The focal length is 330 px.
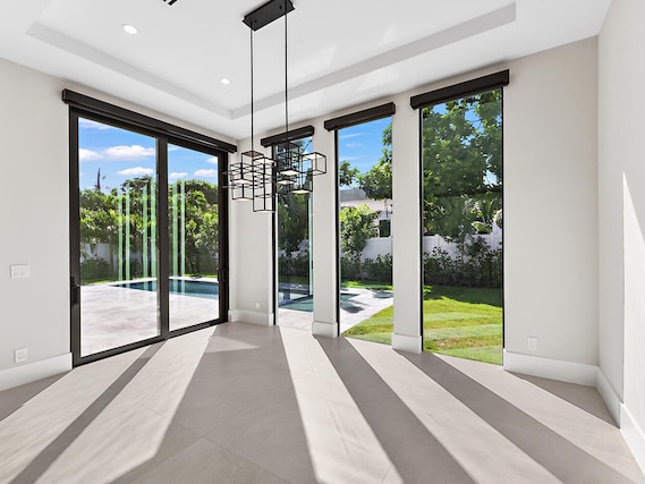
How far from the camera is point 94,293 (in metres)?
3.72

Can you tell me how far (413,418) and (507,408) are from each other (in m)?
0.73

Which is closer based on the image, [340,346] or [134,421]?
[134,421]

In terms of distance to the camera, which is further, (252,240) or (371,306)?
(252,240)

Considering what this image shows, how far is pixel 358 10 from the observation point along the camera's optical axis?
2599mm

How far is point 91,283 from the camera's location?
3.68 metres

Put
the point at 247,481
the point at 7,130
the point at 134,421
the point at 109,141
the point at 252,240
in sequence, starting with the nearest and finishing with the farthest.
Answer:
1. the point at 247,481
2. the point at 134,421
3. the point at 7,130
4. the point at 109,141
5. the point at 252,240

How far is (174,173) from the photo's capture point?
15.0 feet

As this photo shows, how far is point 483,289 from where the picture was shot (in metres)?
3.38

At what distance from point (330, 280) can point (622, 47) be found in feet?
11.3

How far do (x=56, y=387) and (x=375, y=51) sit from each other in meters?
4.24

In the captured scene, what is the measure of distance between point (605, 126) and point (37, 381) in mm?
5303

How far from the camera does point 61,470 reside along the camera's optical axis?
182 cm

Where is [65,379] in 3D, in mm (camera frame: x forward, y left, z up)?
(3106, 2395, -1281)

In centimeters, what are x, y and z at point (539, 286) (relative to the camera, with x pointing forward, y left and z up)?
(293, -198, -40)

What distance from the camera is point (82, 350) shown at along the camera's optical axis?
355cm

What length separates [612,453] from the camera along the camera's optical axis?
1.85 m

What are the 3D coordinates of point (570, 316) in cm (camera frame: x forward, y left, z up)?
(279, -216, -65)

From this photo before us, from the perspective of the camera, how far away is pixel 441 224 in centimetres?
361

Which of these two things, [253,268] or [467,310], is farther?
[253,268]

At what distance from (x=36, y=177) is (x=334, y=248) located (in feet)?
10.5

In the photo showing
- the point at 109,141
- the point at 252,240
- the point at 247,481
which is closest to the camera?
the point at 247,481

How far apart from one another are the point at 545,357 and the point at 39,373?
4676mm
